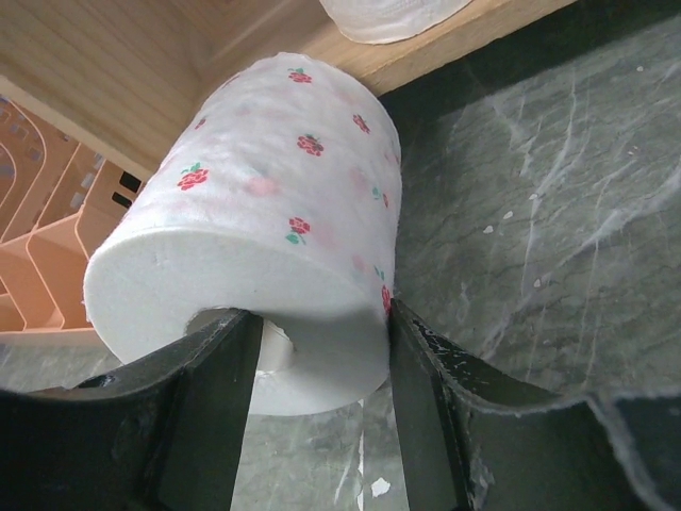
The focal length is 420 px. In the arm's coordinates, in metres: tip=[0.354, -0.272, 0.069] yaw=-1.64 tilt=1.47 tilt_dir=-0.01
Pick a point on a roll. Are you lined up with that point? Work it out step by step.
Roll: at (277, 202)
Going straight down, the gripper lands at: (342, 310)
Gap right in the image ≈ 0.008 m, after correcting for the viewing angle (in raw pixels, the point is left of the landing spot)
Gap up in the image ≈ 0.011 m
Image right, in the arm's axes = (cos(yaw), sin(yaw)) = (cos(-1.64), sin(-1.64)) = (-0.069, -0.998)
Image up, in the arm's axes = (-sin(yaw), cos(yaw)) = (0.998, -0.069)
Move = gap right * image right + gap up * image up = 0.008 * (-0.069, -0.998) + 0.011 * (0.998, -0.069) = (0.010, -0.009) m
New position = tip + move = (0.354, -0.272) + (0.010, -0.009) = (0.364, -0.281) m
Length of the move = sqrt(0.010^2 + (-0.009)^2) = 0.013 m
Lined up (within 0.02 m)? 0.013 < 0.02, so yes
